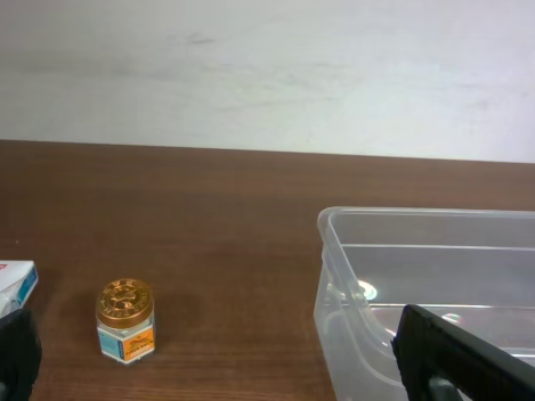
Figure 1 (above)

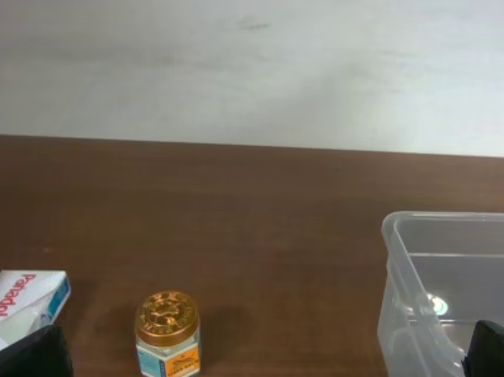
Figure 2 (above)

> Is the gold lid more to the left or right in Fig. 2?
left
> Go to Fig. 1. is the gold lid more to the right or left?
left
